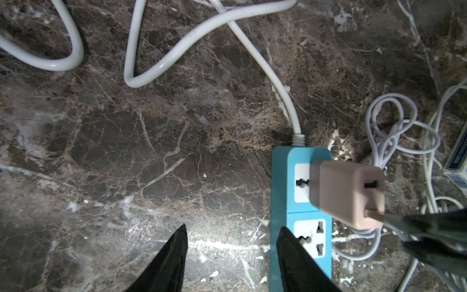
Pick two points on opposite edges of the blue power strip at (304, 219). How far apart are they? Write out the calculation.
Actual size ≈ 5.6 cm
Edge pixels: (271, 219), (331, 220)
Size in the image = sqrt((331 - 271)^2 + (220 - 219)^2) = 60 px
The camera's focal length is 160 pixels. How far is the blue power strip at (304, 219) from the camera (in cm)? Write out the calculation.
Distance from the camera = focal length * actual size / size in the image = 160 * 5.6 / 60 = 14.9 cm
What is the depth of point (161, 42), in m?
0.157
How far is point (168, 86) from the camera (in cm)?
15.8
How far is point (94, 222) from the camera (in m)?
0.144
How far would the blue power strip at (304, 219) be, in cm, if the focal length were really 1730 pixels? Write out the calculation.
Distance from the camera = focal length * actual size / size in the image = 1730 * 5.6 / 60 = 161.5 cm
